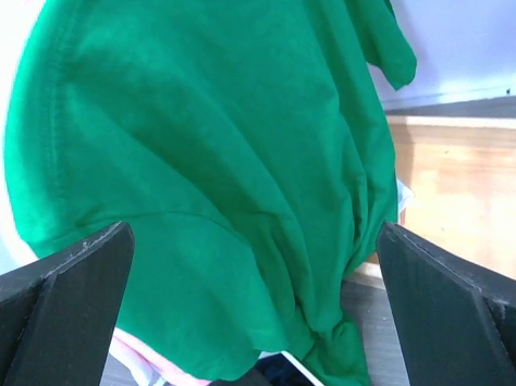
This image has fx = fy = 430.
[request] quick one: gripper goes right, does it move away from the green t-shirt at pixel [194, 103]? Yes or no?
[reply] yes
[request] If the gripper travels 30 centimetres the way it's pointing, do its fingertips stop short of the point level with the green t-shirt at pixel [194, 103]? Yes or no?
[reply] no
